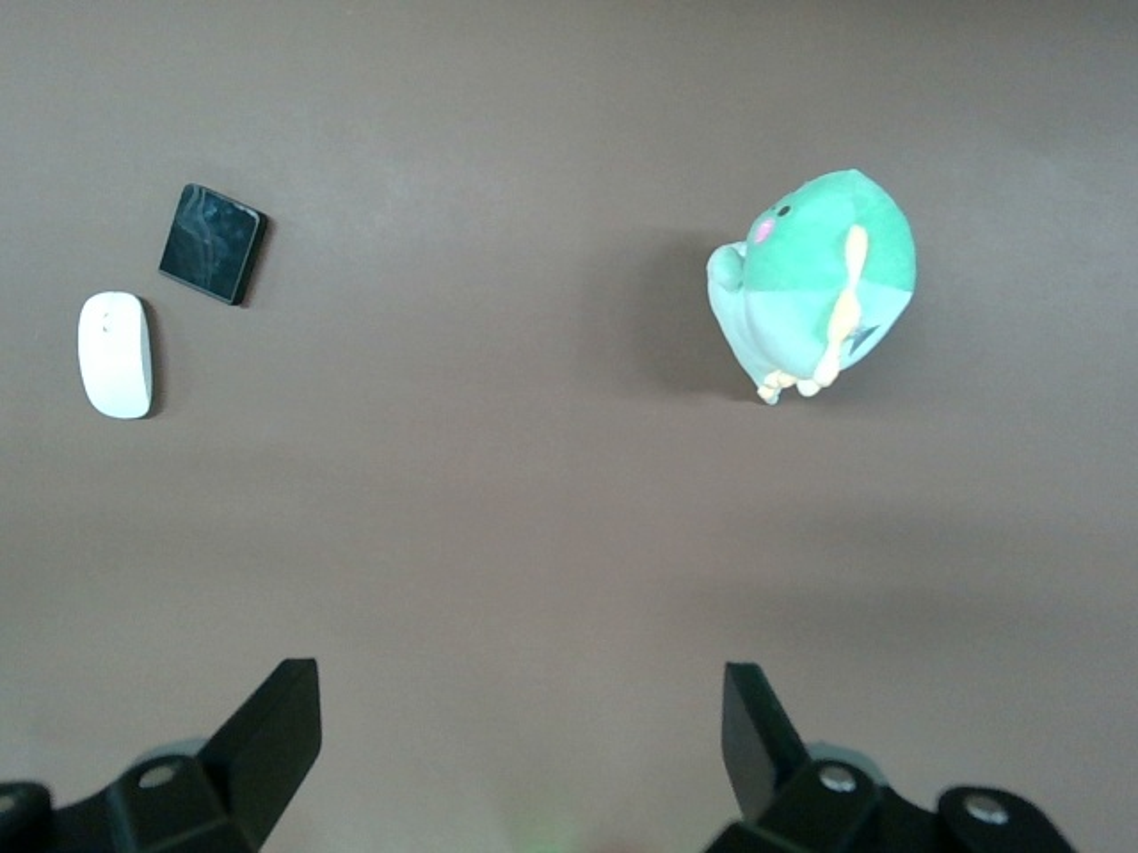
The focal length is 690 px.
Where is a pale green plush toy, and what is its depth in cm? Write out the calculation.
Location: (808, 294)
Edges: (761, 215), (869, 351)
Size in the image = sqrt((869 - 761)^2 + (351 - 215)^2) = 174 px
Actual size: about 10.9 cm
Depth = focal length * actual size / size in the image = 690 * 10.9 / 174 = 43.2 cm
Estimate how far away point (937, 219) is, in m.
0.559
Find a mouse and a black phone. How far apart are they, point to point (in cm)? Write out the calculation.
Mouse: at (112, 318), depth: about 60.1 cm
Black phone: at (216, 231), depth: about 59.3 cm
Offset across the image: about 12.1 cm
Depth offset = 60.1 - 59.3 = 0.8 cm
Straight-line distance = sqrt(offset across the image^2 + depth offset^2) = sqrt(12.1^2 + 0.8^2) = 12.1 cm
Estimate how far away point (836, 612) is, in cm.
61.6
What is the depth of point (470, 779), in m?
0.670
